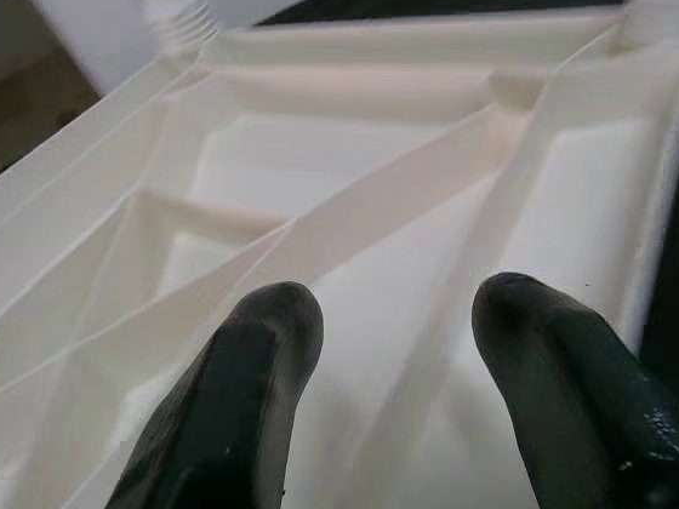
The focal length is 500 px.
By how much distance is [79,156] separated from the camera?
11.09 inches

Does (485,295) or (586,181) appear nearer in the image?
(485,295)

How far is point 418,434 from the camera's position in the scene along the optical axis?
4.99 inches

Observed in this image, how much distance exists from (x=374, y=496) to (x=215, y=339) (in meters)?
0.073

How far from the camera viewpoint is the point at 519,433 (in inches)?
3.21

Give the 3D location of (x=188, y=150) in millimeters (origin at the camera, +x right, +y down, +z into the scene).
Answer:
(-87, -60, 286)

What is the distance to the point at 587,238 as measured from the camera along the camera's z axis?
15.8 cm

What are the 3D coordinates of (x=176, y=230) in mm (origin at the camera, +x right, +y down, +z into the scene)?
(-79, -11, 241)

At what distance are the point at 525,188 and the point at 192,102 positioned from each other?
8.34 inches

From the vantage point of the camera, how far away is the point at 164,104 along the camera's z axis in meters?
0.306

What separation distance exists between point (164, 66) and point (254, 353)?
0.325 meters

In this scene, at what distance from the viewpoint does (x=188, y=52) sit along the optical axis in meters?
0.346

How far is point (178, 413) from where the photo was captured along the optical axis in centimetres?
6.1

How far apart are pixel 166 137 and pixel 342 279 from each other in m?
0.167

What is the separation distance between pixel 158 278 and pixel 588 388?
0.197 m

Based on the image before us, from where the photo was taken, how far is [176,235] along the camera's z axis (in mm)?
240

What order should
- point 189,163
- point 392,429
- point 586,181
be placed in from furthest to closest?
point 189,163 → point 586,181 → point 392,429

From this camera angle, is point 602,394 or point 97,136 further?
point 97,136

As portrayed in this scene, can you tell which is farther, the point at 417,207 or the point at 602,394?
the point at 417,207

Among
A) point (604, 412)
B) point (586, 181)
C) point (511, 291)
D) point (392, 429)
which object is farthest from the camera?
point (586, 181)

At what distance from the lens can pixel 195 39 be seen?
0.348 meters

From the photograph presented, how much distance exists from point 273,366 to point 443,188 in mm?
146

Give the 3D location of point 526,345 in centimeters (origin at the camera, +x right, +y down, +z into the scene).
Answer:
(3.0, 1.5, 7.7)
